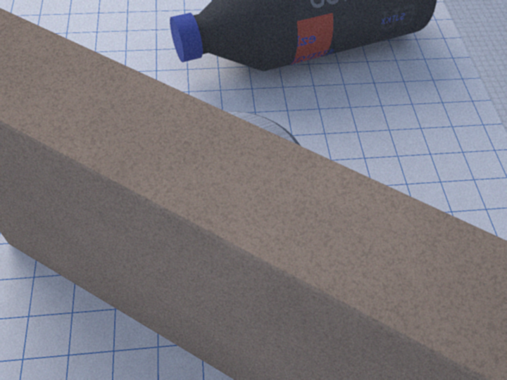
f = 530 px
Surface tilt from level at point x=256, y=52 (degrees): 89 degrees
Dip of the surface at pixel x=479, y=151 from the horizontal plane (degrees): 0 degrees
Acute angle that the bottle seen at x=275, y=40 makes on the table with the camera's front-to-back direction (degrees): 64 degrees
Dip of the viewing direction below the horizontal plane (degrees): 56 degrees
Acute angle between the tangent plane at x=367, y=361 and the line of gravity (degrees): 0 degrees
